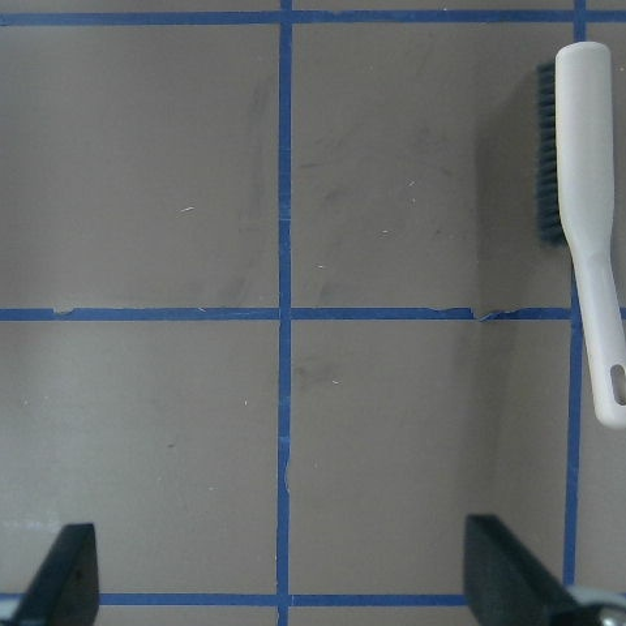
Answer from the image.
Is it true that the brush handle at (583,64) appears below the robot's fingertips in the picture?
no
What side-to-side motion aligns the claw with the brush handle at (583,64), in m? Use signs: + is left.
-0.238
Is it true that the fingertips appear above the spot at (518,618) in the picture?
yes
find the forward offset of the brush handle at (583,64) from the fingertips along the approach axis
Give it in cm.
29.7
